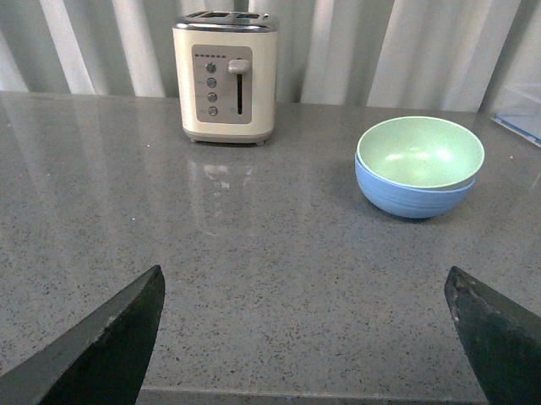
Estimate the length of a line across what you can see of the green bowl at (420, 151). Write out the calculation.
Real size ~ 13.3 cm
Edges: (357, 149), (483, 156)
Apparent size = sqrt((483 - 357)**2 + (156 - 149)**2) = 126 px
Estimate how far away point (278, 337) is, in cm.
25.6
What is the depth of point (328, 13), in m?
0.673
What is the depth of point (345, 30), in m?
0.696
